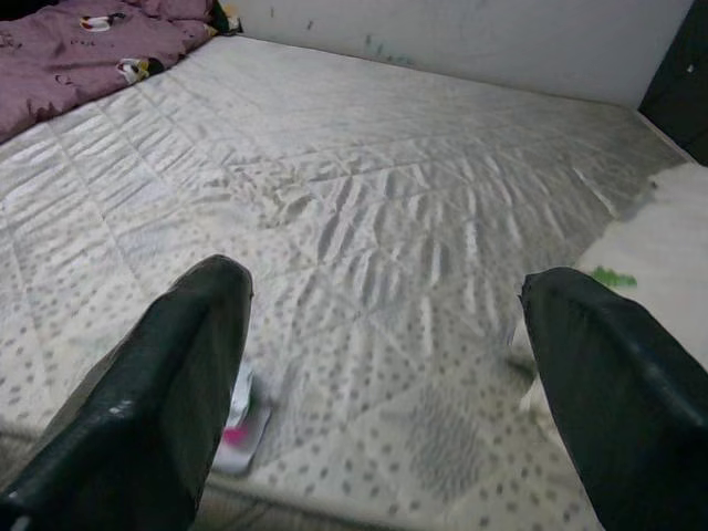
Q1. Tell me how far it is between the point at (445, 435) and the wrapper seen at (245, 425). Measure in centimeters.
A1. Looks like 17.2 centimeters.

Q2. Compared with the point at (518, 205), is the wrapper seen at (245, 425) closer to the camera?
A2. Yes

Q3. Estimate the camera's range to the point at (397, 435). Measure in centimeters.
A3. The camera is 38.7 centimeters from the point at (397, 435).

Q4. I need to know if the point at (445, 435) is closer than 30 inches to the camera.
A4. Yes

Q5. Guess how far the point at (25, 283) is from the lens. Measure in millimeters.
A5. About 468 millimeters from the camera.

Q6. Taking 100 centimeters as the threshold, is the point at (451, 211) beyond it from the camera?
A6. No

